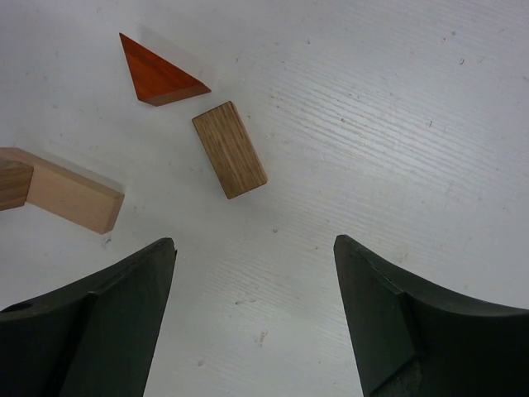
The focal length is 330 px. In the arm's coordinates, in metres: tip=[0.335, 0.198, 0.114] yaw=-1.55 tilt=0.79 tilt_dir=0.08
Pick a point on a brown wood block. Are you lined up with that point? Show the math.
Brown wood block: pixel (160, 83)
Going straight down, the gripper lands at: (266, 216)
Offset right in the image ≈ -0.061 m
Offset up in the image ≈ 0.087 m
Image right, in the arm's axes = (cos(yaw), sin(yaw)) = (cos(-1.55), sin(-1.55)) = (0.021, -1.000)
Image up, in the arm's axes = (-sin(yaw), cos(yaw)) = (1.000, 0.021)
Move = offset right · image right + offset up · image up = -0.061 · (0.021, -1.000) + 0.087 · (1.000, 0.021) = (0.086, 0.063) m
Target = tip + move = (0.335, 0.198) + (0.086, 0.063) = (0.421, 0.261) m
Length of the move = √(0.086² + 0.063²) = 0.107 m
Lined up (within 0.02 m)? 0.107 ≥ 0.02, so no
